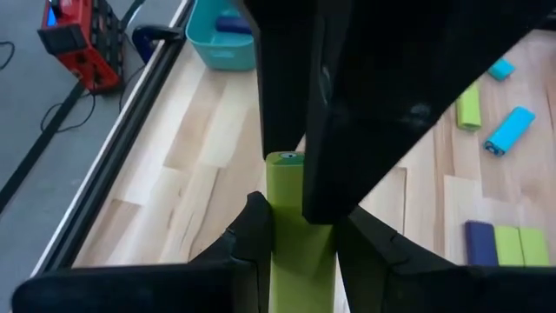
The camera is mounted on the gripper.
- the surface at <325, 223> distance from the yellow-green block at <291, 227> (cm): 1.6
- the surface at <303, 124> distance from the surface at <119, 126> (cm): 34.4
- the surface at <55, 218> distance from the surface at <294, 24> (cm): 151.8
- the surface at <2, 183> distance from the surface at <111, 202> (cm): 145.2
- the yellow-green block at <291, 227> camera range (cm): 9.4
